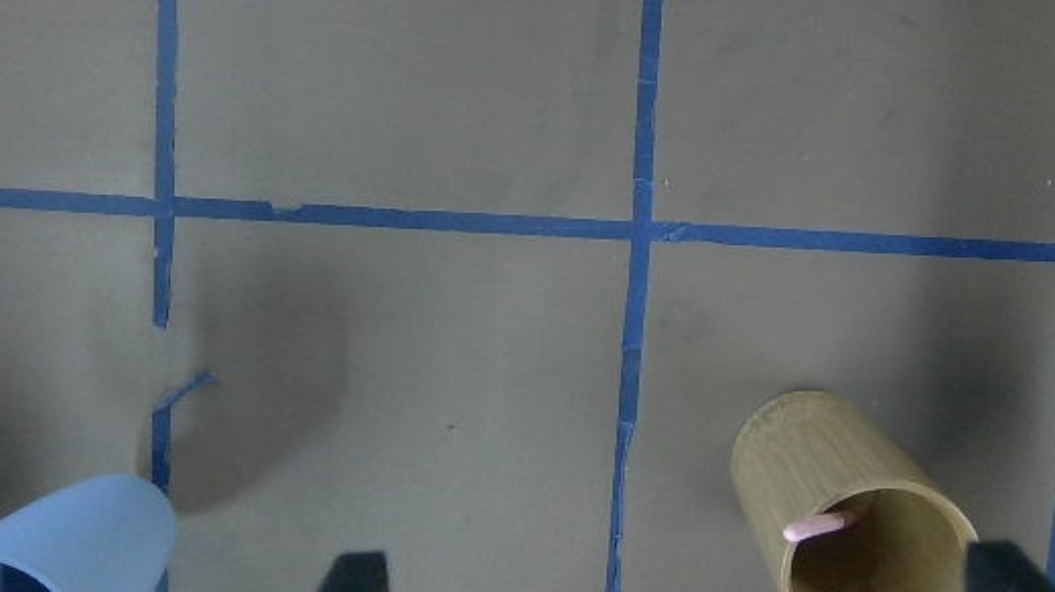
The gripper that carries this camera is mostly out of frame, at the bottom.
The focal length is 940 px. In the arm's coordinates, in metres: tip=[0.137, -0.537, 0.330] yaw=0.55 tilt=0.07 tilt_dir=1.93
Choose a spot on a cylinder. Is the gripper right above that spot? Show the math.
Cylinder: pixel (869, 590)
Going straight down, the gripper lands at: (617, 312)
Offset right in the picture ~ 0.114 m
Offset up in the picture ~ -0.125 m
Picture right, in the arm's axes = (cos(yaw), sin(yaw)) = (cos(0.55), sin(0.55)) = (0.853, 0.523)
Picture up, in the arm's axes = (-sin(yaw), cos(yaw)) = (-0.523, 0.853)
Move = offset right * picture right + offset up * picture up = 0.114 * (0.853, 0.523) + (-0.125) * (-0.523, 0.853) = (0.163, -0.047) m
Goal = tip + move = (0.137, -0.537) + (0.163, -0.047) = (0.300, -0.584) m
Distance to move = sqrt(0.163**2 + (-0.047)**2) = 0.170 m
Lined up (within 0.02 m)? 0.170 >= 0.02, so no
